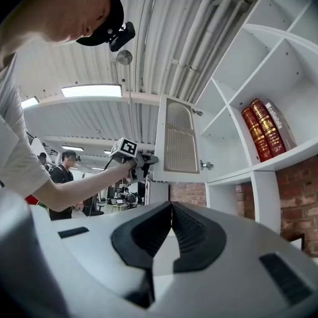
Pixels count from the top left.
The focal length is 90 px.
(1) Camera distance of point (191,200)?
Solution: approximately 126.6 cm
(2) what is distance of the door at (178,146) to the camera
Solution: approximately 53.1 cm
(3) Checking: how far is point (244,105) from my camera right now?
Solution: approximately 30.3 cm
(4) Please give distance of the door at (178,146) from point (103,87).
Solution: approximately 154.2 cm
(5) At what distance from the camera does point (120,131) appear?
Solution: approximately 286.4 cm
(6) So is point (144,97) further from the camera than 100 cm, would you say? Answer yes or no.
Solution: yes
